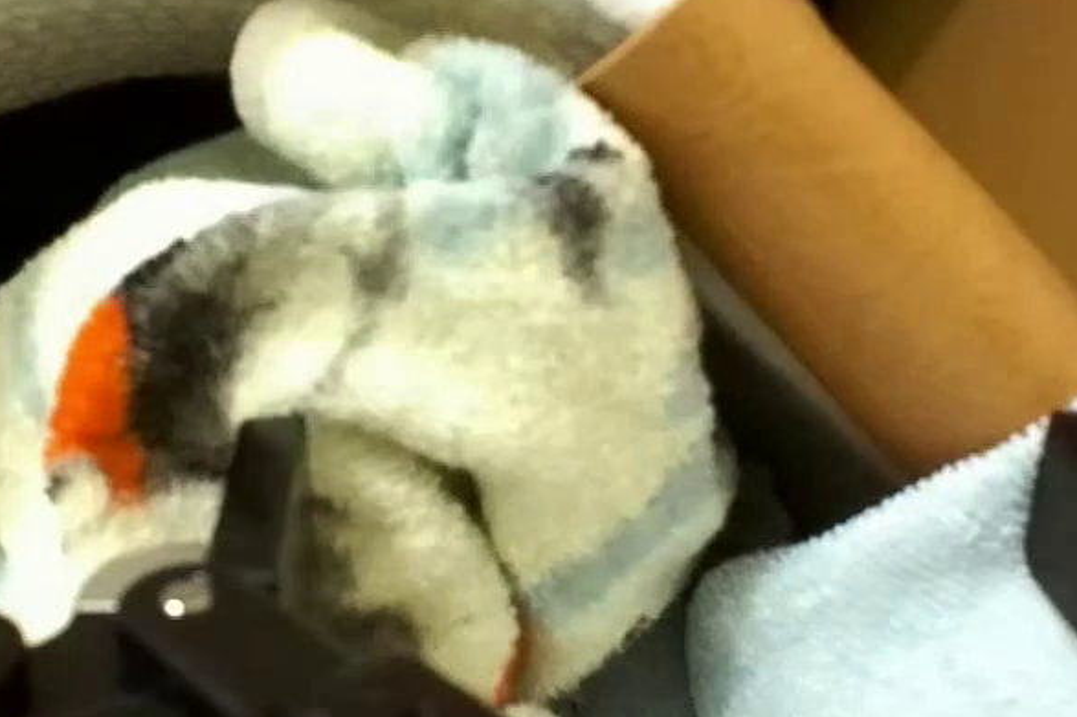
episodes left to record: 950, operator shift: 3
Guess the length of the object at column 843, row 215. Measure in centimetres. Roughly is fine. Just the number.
6
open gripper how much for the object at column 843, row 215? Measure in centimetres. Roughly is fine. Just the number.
3
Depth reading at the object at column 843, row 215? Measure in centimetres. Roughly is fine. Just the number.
15
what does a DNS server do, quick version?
It translates domain names into IP addresses.
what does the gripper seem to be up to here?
It looks like it's handling or picking up a soft patterned cloth.
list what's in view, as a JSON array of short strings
["cream fuzzy cloth with black, orange and blue-grey patches", "pale blue-white fuzzy cloth", "tan-orange smooth object", "dark gripper parts"]
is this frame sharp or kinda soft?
It's soft and a bit blurry, with some blown-out bright patches.
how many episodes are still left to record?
There are 950 episodes left to record.
